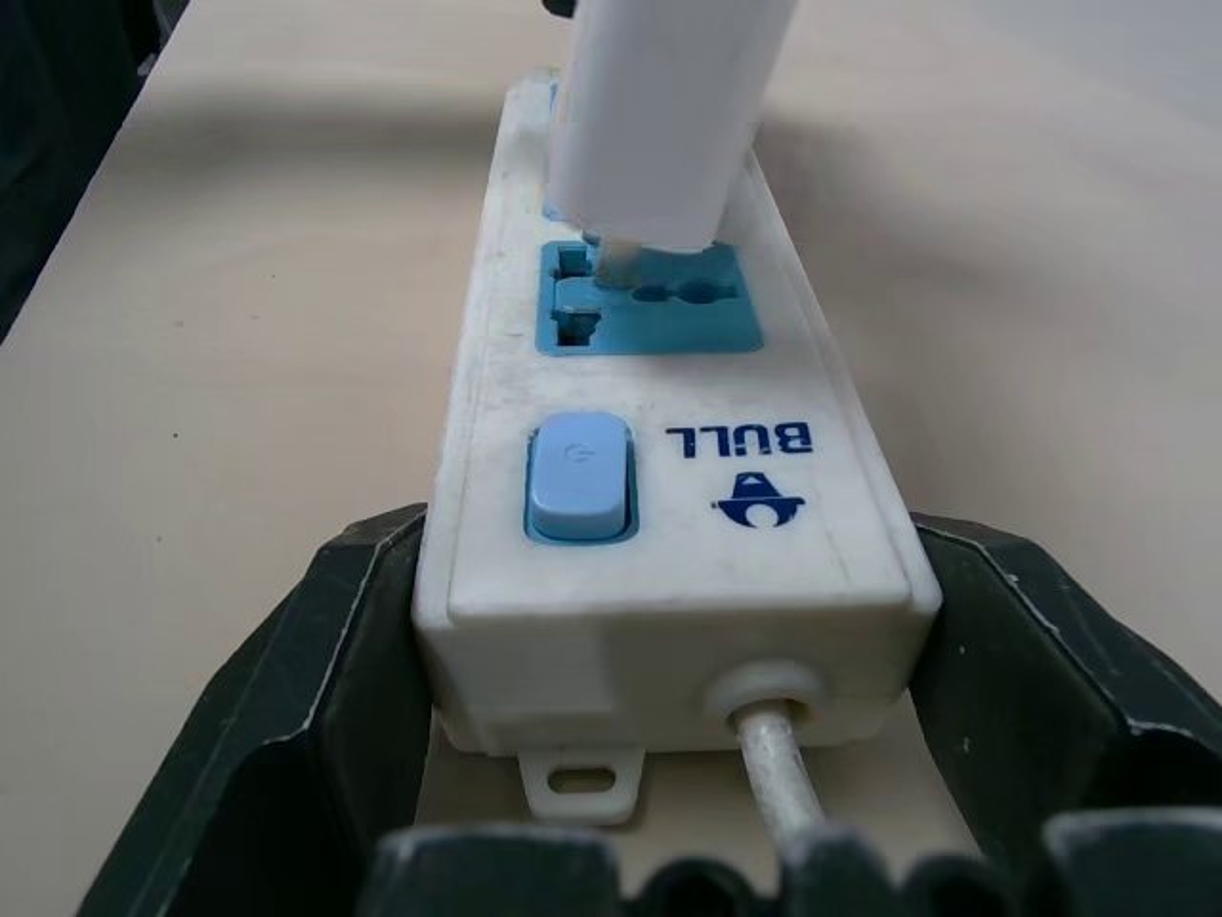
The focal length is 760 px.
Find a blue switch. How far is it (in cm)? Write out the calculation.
Location: (579, 453)
Endpoints: (529, 477), (629, 477)
Apparent size = 629 - 529 = 100 px
Actual size ~ 1.1 cm
Distance = focal length * actual size / apparent size = 760 * 1.1 / 100 = 8.4 cm
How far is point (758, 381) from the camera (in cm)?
9.7
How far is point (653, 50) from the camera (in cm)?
7.4
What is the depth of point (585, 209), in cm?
9.5
